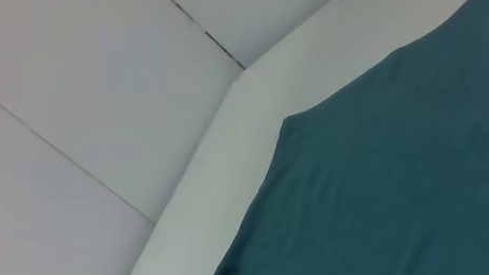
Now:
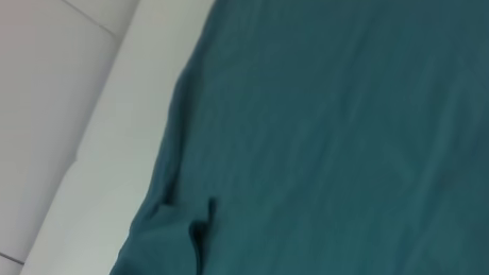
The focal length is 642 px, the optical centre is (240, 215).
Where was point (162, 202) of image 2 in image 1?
out of view
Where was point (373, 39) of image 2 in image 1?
[427, 264]
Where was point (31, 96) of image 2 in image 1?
[60, 274]
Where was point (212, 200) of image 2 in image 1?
out of view
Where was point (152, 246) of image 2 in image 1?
out of view
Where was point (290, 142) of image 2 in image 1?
out of view
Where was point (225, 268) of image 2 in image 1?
out of view
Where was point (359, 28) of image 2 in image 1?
[411, 249]
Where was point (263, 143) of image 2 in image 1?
out of view
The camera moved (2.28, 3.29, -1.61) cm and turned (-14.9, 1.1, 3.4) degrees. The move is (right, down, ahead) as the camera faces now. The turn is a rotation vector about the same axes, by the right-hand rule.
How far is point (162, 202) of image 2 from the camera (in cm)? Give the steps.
Same point in image 1: out of view, so can't triangulate
Depth ≈ 56.7 cm
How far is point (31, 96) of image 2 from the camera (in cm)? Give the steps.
Same point in image 1: (60, 274)
Lens distortion: small
With the camera's turn undone = (60, 274) rotated by (14.9, -1.1, -3.4) degrees = (44, 117)
Parallax in y = 117 − 96 = 21 px
Pixels from centre = 117 − 215 = -98 px
Depth = (focal length × move down − pixels from centre × move ahead) ÷ parallax = (642 × 3.29 − (-98) × (-1.61)) ÷ 21 = (2112.18 − 157.78) ÷ 21 = 1954.4 ÷ 21 = 93.1 cm
